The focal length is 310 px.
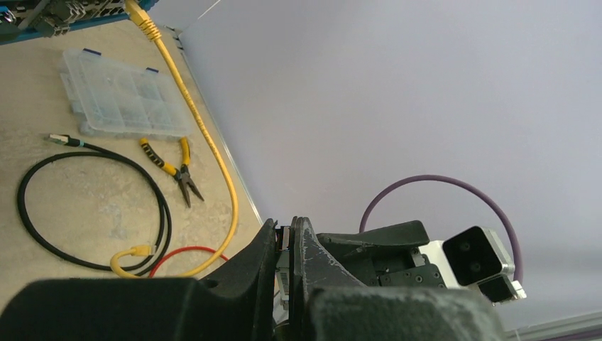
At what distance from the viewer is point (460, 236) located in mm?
267

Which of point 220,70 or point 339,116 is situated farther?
point 220,70

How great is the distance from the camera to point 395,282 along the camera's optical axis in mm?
252

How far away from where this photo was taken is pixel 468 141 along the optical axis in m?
0.628

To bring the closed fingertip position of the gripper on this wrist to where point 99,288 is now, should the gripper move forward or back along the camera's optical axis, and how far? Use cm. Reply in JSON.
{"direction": "back", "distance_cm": 11.5}

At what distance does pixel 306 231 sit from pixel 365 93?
2.038ft

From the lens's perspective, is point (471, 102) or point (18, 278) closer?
point (18, 278)

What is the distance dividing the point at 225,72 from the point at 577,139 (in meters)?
0.799

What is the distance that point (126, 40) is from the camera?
0.628 meters

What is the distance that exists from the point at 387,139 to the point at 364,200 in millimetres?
152

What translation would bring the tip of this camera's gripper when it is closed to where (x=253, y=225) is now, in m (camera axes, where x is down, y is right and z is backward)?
(0.103, -0.118, -0.592)

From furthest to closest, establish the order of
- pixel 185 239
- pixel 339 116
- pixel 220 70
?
pixel 220 70
pixel 339 116
pixel 185 239

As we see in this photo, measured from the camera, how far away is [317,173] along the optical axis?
0.759 meters

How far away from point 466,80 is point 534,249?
369 mm

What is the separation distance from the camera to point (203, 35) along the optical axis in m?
0.838

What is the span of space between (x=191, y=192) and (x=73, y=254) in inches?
9.57

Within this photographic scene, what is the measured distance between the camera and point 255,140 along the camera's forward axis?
813 millimetres

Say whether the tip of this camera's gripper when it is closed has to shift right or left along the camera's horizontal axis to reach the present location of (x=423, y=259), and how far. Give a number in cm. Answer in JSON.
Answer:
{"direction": "right", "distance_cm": 11.1}

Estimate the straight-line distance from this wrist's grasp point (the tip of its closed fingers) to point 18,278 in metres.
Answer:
0.358

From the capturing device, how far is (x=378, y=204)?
712 mm

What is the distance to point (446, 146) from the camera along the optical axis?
64.5 cm

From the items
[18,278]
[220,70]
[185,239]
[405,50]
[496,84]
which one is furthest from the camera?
[220,70]

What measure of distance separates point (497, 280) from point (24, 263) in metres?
0.473

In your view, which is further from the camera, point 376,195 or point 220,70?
point 220,70

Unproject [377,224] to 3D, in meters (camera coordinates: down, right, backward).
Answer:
(0.121, 0.168, -0.714)

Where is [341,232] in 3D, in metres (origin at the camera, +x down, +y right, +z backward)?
(0.146, 0.089, -0.750)

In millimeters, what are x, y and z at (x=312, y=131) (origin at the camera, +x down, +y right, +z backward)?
(-101, 17, -752)
